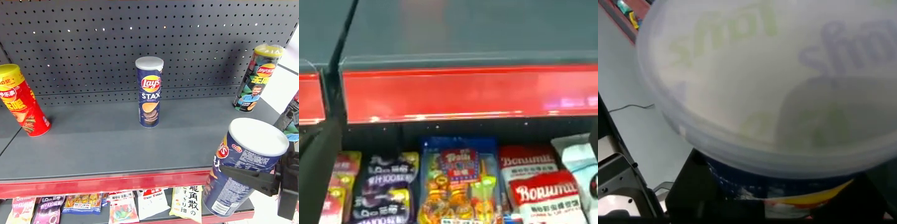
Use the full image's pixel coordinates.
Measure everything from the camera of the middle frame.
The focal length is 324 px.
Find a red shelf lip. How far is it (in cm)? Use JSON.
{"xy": [523, 89], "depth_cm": 25.0}
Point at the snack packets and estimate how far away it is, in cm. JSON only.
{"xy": [459, 193], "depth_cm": 61.1}
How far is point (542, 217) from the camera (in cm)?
58.0
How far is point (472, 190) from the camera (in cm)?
61.6
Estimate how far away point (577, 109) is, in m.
0.258
